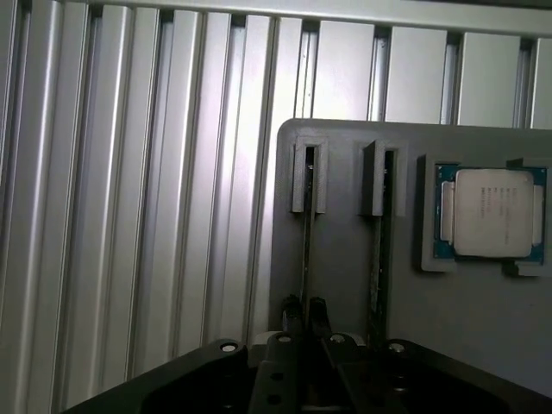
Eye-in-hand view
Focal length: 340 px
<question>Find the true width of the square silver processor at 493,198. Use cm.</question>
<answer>3.8 centimetres, roughly.</answer>
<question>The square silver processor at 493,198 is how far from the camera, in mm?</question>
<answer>I'd say 160 millimetres.</answer>
